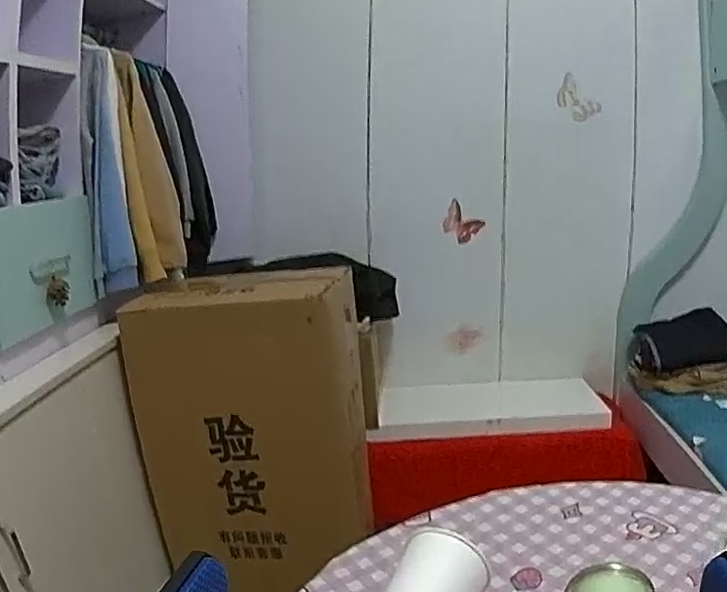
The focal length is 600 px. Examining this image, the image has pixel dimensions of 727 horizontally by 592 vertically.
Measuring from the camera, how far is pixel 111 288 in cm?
122.6

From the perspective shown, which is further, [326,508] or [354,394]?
[354,394]

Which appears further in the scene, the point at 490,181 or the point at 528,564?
the point at 490,181

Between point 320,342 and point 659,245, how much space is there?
1173mm

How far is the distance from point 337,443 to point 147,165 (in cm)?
75.5

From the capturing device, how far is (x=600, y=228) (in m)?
1.701

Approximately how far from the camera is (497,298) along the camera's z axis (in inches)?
69.54

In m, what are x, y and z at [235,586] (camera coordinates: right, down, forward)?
(-0.308, 0.628, 1.208)

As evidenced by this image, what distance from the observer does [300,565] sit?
1.183m

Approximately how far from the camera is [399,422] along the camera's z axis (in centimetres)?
155.0

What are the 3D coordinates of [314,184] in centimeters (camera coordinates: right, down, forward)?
(-14.9, -32.6, 173.8)

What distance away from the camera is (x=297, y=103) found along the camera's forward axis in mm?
1695

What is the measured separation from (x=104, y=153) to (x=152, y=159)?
13.7cm

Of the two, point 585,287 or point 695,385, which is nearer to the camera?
point 695,385

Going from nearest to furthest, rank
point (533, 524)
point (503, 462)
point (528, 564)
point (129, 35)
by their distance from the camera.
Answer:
point (528, 564), point (533, 524), point (503, 462), point (129, 35)

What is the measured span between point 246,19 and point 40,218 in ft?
2.941

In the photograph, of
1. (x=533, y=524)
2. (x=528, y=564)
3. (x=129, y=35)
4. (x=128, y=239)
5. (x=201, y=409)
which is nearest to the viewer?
(x=528, y=564)

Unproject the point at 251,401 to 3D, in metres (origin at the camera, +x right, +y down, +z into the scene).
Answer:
(-0.214, 0.193, 1.111)

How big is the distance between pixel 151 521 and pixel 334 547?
40.8cm

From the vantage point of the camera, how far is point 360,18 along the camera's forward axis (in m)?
1.637

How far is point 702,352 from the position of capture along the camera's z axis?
4.806 feet

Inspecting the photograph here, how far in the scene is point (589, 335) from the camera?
176.4cm

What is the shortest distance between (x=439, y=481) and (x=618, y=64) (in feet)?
4.314
